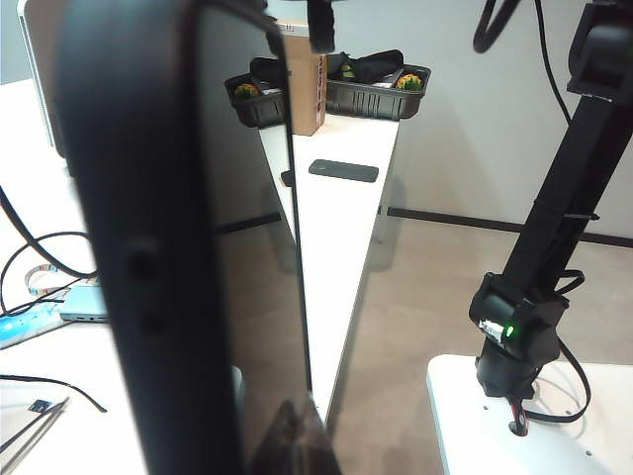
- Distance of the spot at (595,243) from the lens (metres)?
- Close to 2.321m.
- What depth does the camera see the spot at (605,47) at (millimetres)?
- That's 339mm.
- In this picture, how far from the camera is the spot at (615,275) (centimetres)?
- Close to 208.1cm.
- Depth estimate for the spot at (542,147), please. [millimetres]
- 2067mm or so.
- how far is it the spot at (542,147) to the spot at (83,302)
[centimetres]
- They're about 203.9cm apart.
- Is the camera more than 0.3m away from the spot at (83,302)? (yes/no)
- yes
